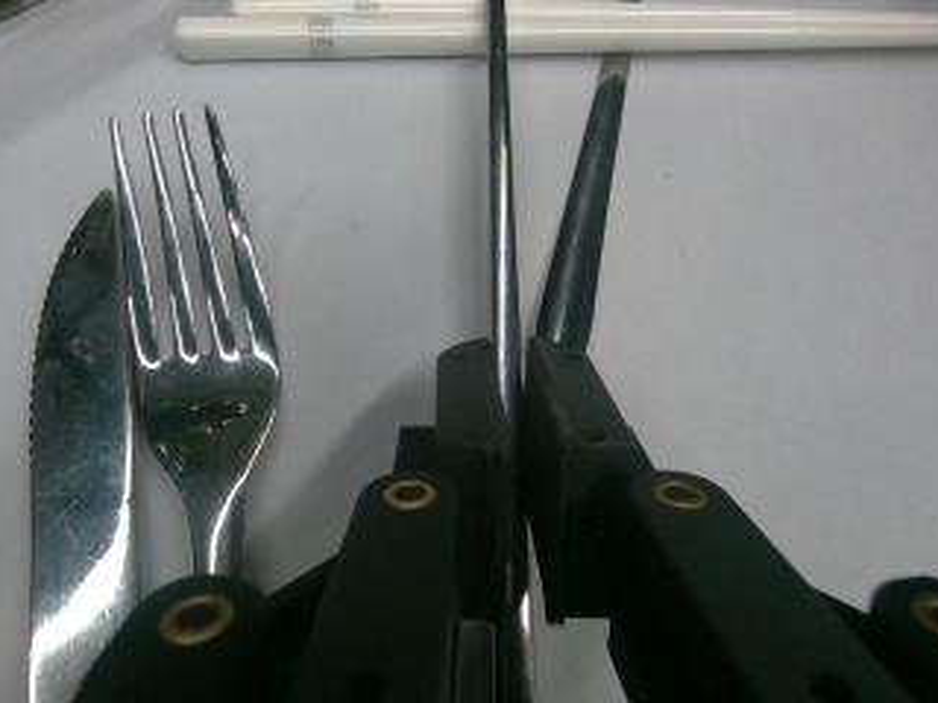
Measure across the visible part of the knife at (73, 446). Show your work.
Actual span ≈ 1.5 cm
Edge pixels: (30, 446), (130, 446)
Span in the image = 130 - 30 = 100 px
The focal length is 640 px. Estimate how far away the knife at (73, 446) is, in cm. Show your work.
Depth = focal length × actual span / span in the image = 640 × 1.5 / 100 = 9.6 cm
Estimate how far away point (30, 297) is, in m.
0.116
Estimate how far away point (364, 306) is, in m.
0.123
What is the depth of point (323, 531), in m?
0.105
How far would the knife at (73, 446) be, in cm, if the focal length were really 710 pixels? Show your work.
Depth = focal length × actual span / span in the image = 710 × 1.5 / 100 = 10.7 cm
